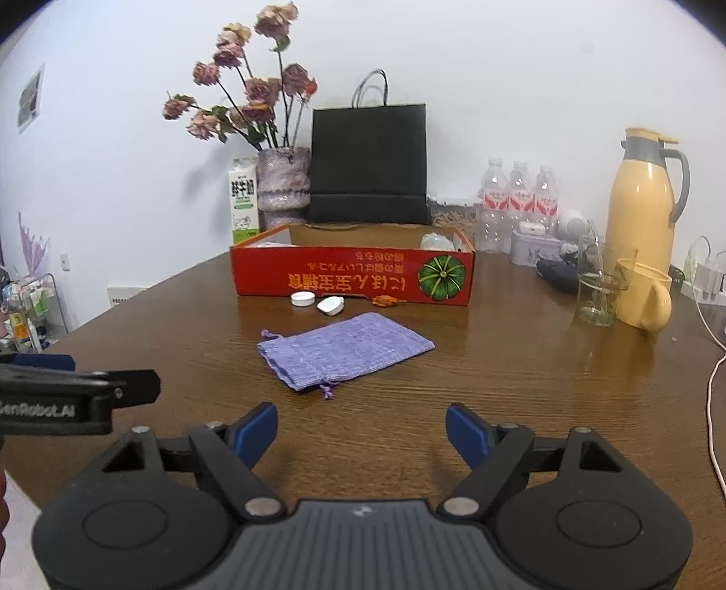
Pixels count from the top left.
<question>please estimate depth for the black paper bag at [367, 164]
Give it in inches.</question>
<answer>About 25.5 in.</answer>
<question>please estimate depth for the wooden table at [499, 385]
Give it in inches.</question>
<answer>About 10.3 in.</answer>
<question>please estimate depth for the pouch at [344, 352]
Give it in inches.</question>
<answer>About 11.9 in.</answer>
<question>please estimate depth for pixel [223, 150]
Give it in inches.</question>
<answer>About 31.6 in.</answer>
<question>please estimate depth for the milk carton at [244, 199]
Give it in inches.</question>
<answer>About 29.4 in.</answer>
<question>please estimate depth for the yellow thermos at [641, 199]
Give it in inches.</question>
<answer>About 14.9 in.</answer>
